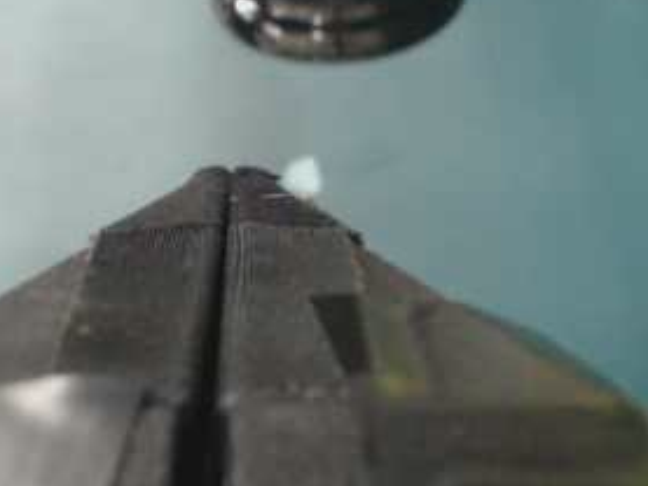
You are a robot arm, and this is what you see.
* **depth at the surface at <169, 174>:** 20 inches
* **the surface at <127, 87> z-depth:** 21 inches
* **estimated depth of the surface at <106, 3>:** 23 inches
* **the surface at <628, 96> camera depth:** 20 inches
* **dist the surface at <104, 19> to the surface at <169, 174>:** 4 inches
